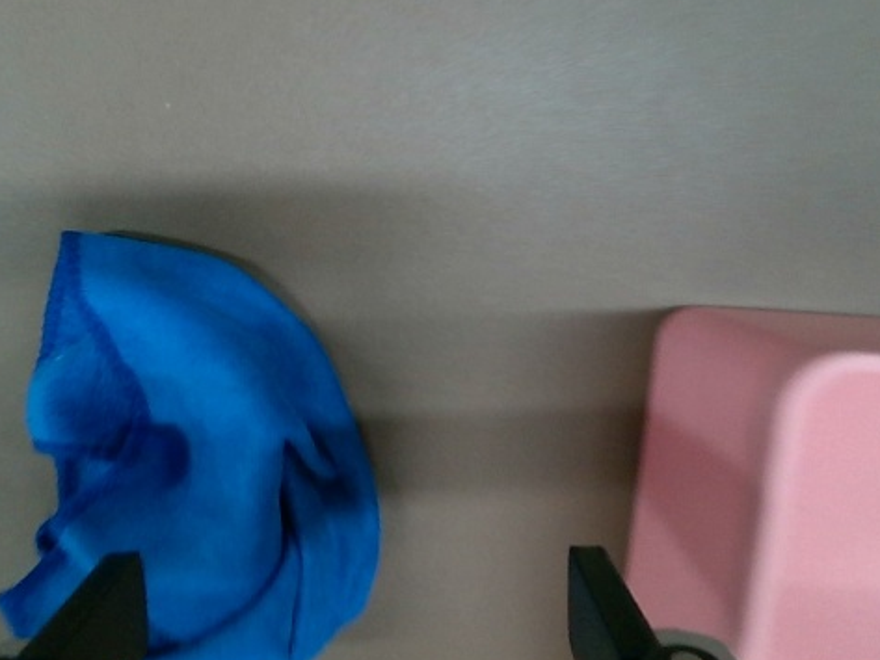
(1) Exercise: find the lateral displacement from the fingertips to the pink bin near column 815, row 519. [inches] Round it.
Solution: 6 inches to the right.
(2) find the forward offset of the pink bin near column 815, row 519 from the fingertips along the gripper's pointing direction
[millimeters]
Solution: 95 millimeters.
